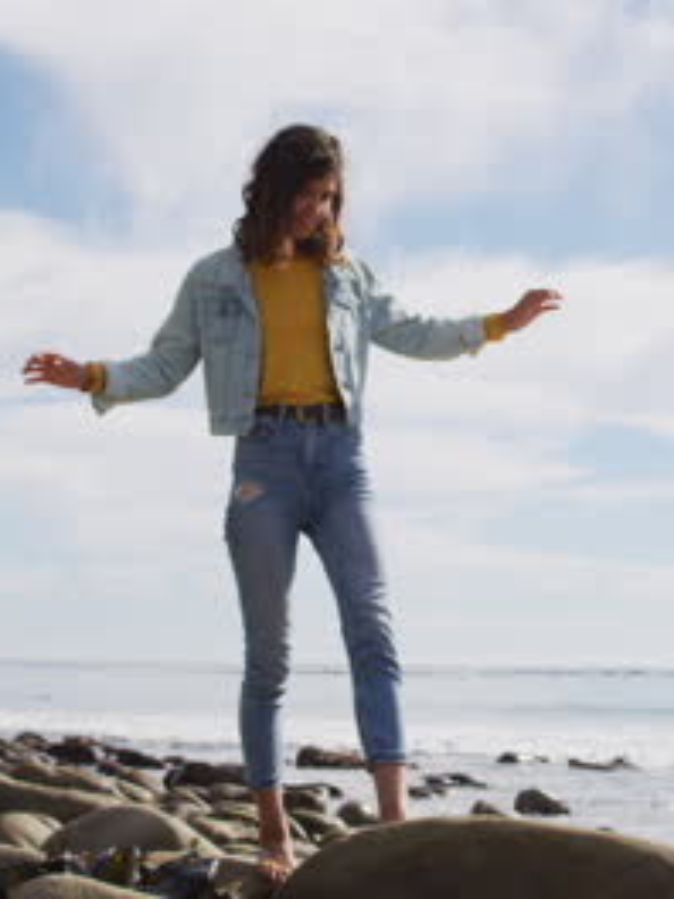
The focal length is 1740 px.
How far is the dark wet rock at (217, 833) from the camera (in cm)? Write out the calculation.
Edge pixels: (186, 823), (255, 836)
True size ≈ 30.0 cm
Size in the image = √((255 − 186)² + (836 − 823)²) = 70 px
Distance = focal length × true size ÷ size in the image = 1740 × 30.0 ÷ 70 = 745.7 cm
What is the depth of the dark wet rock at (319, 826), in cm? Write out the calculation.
Edge pixels: (289, 814), (350, 831)
True size ≈ 33.0 cm
Size in the image = √((350 − 289)² + (831 − 814)²) = 63 px
Distance = focal length × true size ÷ size in the image = 1740 × 33.0 ÷ 63 = 911.4 cm
